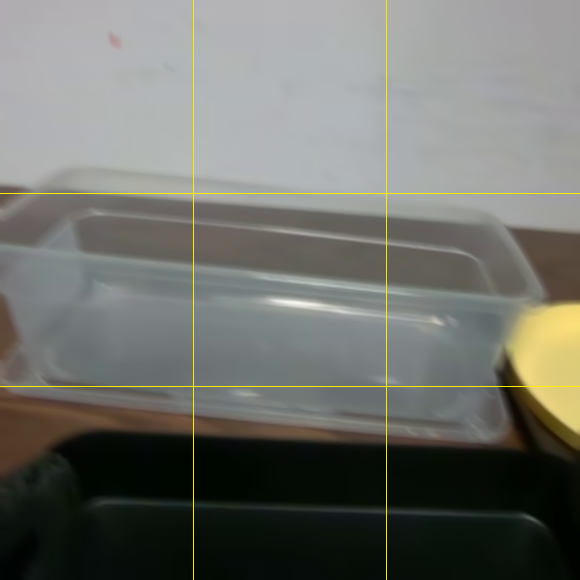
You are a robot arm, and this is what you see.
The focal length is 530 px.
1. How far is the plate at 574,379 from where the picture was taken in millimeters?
Approx. 384 mm
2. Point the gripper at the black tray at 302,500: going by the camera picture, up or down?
Down
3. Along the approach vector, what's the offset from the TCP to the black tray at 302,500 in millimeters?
Approx. 126 mm
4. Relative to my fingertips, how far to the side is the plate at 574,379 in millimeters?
Right: 188 mm
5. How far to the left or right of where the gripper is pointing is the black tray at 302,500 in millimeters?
Left: 9 mm
